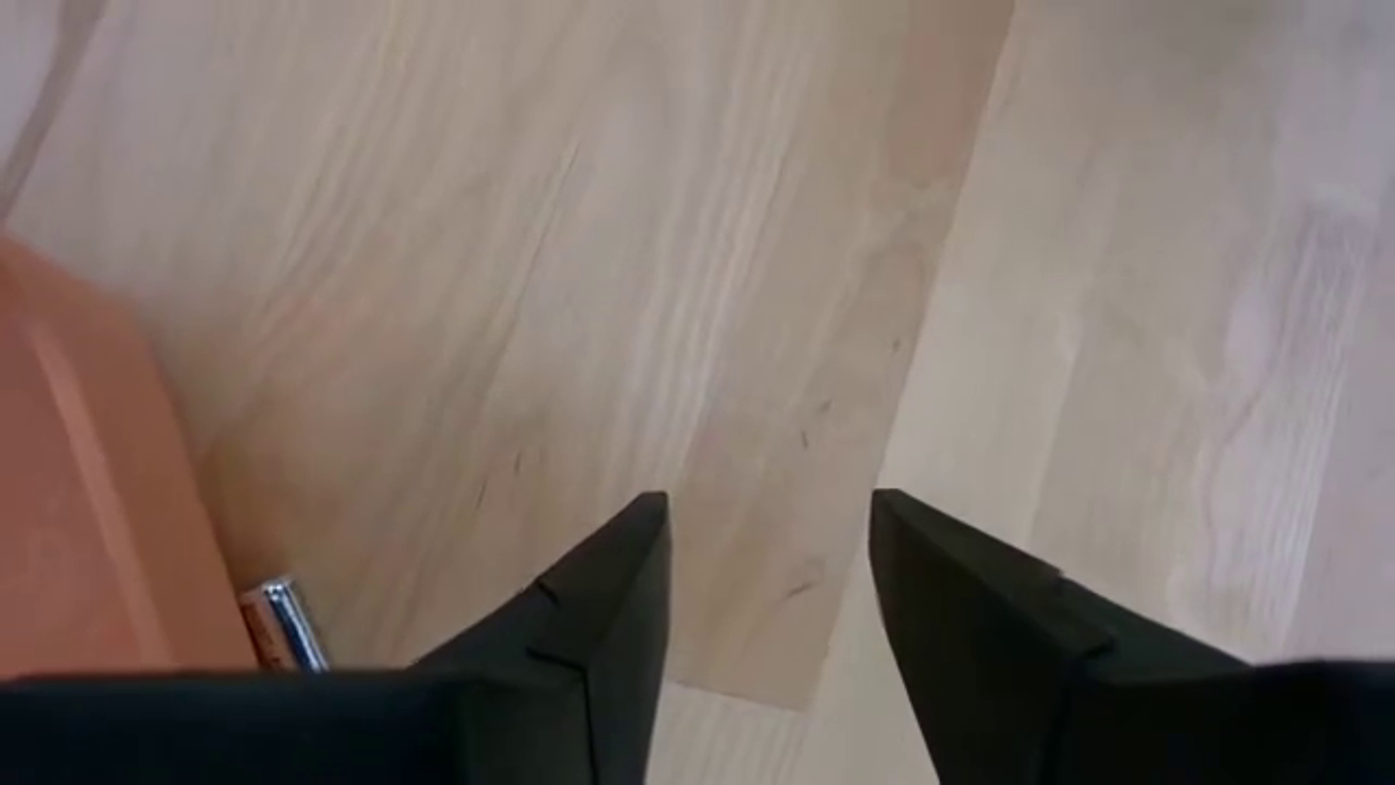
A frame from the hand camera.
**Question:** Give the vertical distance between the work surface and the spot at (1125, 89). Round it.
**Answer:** ~0 centimetres.

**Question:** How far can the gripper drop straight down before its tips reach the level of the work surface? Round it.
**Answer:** ~5 centimetres.

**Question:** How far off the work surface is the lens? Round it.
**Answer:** ~16 centimetres.

